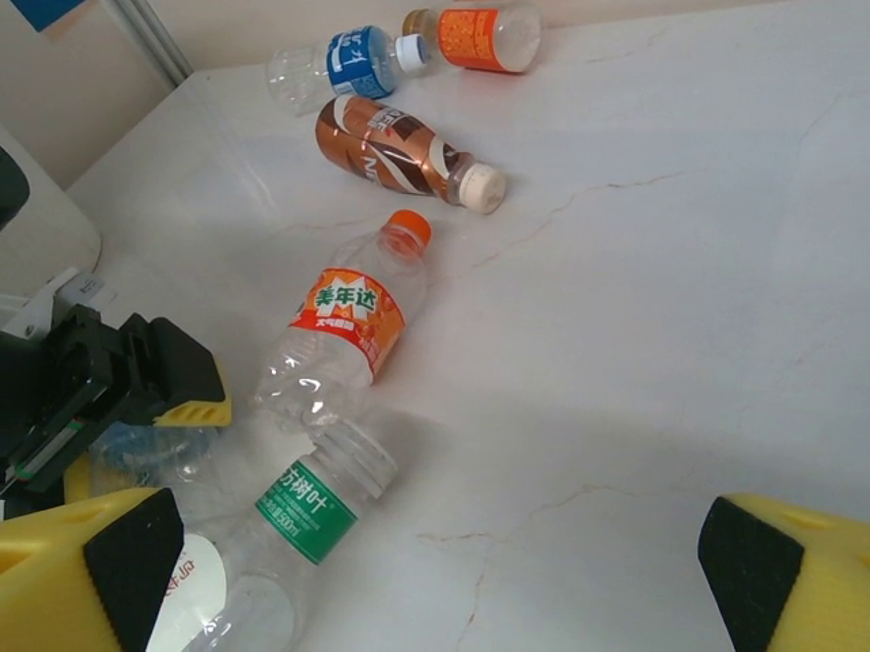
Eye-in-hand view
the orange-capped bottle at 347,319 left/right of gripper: left
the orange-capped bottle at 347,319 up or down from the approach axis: down
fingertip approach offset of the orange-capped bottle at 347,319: 18 cm
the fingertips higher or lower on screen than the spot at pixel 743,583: higher
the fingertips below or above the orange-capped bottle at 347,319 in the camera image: below
